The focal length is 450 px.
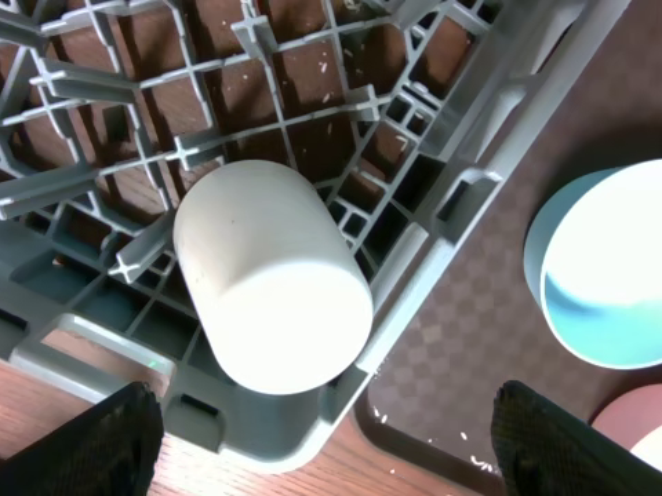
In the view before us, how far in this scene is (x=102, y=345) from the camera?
0.721 feet

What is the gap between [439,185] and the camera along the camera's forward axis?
0.212 meters

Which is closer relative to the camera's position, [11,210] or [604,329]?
[11,210]

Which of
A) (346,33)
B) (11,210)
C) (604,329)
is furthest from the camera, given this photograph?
(604,329)

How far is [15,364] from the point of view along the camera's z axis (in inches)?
7.00

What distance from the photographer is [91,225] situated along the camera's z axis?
0.257 metres

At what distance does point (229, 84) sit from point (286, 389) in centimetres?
16.9

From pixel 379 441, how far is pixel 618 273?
195 mm

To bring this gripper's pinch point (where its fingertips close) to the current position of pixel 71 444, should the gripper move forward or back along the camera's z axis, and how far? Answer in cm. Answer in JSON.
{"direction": "back", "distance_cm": 3.1}

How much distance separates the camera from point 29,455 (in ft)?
0.202

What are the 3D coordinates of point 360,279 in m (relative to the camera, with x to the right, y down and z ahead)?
(0.010, 0.010, 0.152)

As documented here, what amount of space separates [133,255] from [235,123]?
0.345ft

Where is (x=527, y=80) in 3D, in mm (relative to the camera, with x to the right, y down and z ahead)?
(75, -64, 172)

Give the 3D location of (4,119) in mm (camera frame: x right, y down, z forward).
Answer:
(-174, -69, 232)

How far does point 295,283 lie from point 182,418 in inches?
4.08

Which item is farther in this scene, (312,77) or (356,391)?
(312,77)

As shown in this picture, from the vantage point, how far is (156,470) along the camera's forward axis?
12.55 inches

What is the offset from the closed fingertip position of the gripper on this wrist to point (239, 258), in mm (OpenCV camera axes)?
(-27, -30, 53)

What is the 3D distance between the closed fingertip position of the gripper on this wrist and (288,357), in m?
0.061

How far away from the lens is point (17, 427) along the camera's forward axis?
301 millimetres

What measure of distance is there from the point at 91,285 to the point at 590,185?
280mm

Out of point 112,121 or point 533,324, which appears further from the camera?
point 533,324

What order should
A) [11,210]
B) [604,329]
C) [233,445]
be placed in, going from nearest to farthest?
[11,210] < [233,445] < [604,329]

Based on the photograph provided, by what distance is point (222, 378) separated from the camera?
23.4cm

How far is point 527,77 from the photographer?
0.174 meters

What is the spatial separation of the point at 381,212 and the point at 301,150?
0.059m

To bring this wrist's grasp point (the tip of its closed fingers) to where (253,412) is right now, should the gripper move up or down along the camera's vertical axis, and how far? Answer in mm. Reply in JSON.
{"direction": "down", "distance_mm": 50}
